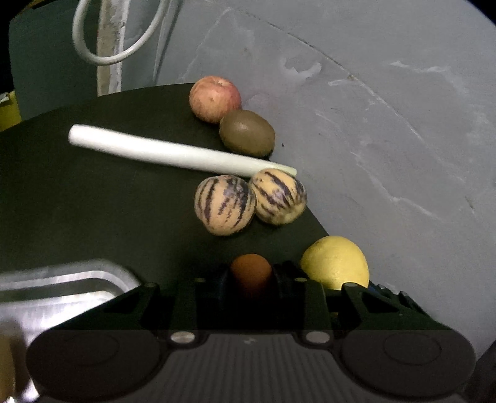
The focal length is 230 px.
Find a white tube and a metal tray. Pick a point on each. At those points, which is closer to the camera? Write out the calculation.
White tube: pixel (111, 142), depth ≈ 18.0 cm
Metal tray: pixel (64, 290), depth ≈ 11.9 cm
Depths: 11.9 < 18.0
Closer to the camera: metal tray
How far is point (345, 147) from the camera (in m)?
0.196
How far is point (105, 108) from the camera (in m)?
0.221
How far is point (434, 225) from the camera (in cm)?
15.0
